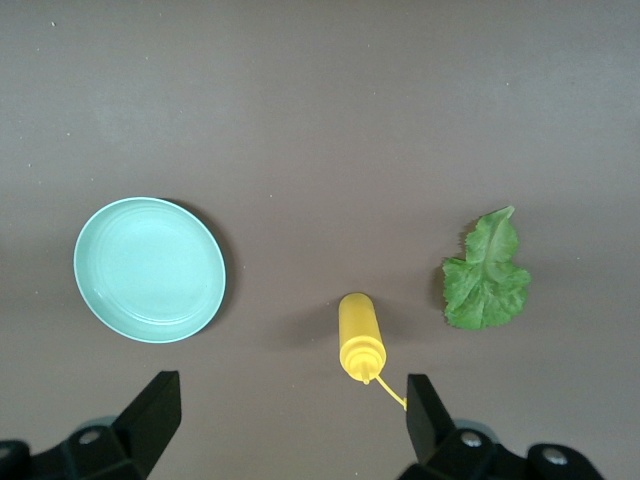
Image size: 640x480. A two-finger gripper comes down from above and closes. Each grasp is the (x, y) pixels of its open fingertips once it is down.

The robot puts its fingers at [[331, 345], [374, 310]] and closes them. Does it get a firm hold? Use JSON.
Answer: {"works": false, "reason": "slips"}

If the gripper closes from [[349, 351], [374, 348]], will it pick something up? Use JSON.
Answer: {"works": false, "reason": "too_narrow"}

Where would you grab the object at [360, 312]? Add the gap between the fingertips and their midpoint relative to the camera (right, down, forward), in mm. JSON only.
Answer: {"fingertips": [[330, 354], [393, 346]], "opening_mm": 66, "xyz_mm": [41, 113, 402]}

